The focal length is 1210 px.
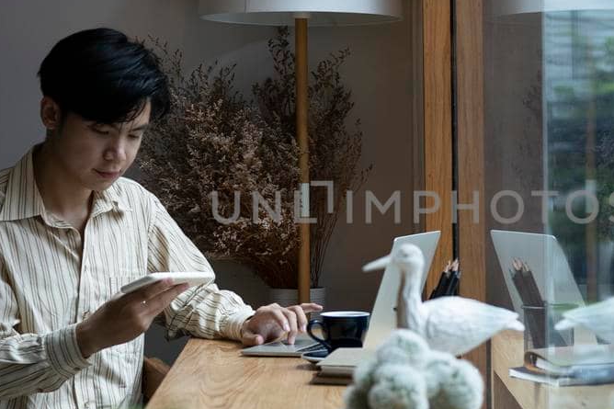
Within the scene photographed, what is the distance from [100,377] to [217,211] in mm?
987

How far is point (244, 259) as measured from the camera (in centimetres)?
345

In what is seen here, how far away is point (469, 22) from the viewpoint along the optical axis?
7.63 ft

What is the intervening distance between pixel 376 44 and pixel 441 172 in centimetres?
85

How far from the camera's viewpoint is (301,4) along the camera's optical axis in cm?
309

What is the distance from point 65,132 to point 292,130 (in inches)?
47.2

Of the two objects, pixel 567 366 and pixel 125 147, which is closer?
pixel 567 366

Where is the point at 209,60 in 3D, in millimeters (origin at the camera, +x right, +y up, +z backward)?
(-294, 438, -3721)

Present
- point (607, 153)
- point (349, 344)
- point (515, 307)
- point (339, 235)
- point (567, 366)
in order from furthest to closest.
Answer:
point (339, 235), point (349, 344), point (515, 307), point (567, 366), point (607, 153)

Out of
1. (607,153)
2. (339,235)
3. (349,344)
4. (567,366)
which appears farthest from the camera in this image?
(339,235)

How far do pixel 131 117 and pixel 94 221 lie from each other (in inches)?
10.3

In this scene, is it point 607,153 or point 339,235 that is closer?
point 607,153

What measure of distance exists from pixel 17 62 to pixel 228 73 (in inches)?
26.1

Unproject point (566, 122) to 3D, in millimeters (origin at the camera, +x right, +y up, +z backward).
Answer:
(250, 79, -1152)

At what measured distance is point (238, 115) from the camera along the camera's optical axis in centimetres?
346

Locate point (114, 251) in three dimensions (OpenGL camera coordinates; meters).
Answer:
(-0.40, -0.10, -2.57)

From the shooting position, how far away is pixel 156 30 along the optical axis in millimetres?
3763

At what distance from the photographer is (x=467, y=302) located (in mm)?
1440

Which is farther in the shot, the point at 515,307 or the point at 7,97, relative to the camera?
the point at 7,97

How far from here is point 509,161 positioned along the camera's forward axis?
165cm

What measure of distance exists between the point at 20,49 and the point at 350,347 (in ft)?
6.88

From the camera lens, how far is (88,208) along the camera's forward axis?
2.54 m

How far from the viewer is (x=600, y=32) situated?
933mm
